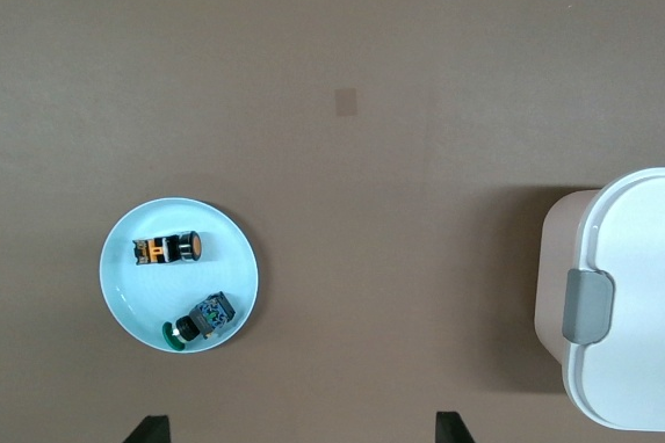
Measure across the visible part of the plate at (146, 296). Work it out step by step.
Real size ≈ 18.3 cm
Opposite edges: (100, 276), (257, 276)
Apparent size = 257 − 100 = 157 px
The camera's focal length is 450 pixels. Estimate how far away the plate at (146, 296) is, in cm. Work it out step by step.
Depth = focal length × real size / apparent size = 450 × 18.3 / 157 = 52.5 cm
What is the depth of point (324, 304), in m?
0.540
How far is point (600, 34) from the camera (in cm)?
48.8
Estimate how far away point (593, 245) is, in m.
0.375
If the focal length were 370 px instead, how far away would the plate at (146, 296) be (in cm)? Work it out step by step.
Depth = focal length × real size / apparent size = 370 × 18.3 / 157 = 43.1 cm
